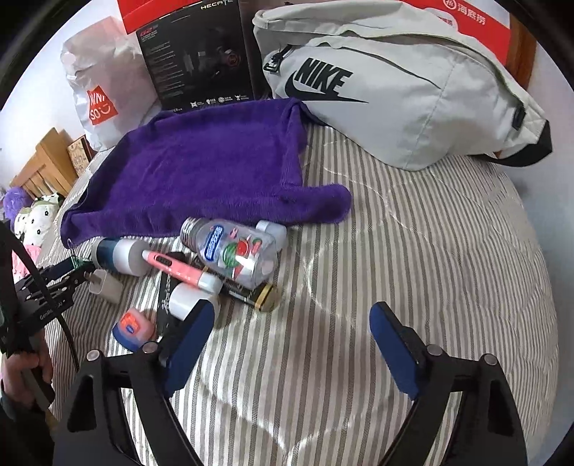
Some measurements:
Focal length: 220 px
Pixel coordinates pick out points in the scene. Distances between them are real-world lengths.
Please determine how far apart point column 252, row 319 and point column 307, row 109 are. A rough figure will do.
Estimated: 11 inches.
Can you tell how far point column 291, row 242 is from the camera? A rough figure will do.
8 inches or so.
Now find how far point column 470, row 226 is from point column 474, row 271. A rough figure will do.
About 2 inches, straight-line.
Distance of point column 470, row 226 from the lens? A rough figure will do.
Roughly 7 inches.
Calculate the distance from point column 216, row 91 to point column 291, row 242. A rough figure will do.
It comes to 14 inches.
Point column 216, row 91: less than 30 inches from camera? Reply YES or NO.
YES
